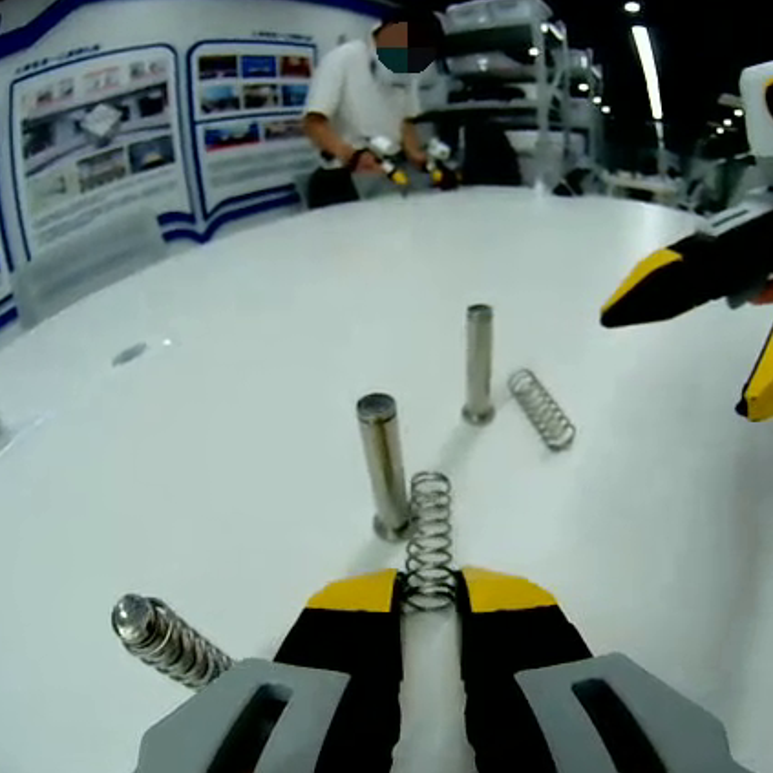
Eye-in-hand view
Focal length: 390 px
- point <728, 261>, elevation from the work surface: 9.1 cm.
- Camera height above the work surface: 12.2 cm.
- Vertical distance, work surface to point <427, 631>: 0.0 cm.
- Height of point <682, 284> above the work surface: 7.8 cm.
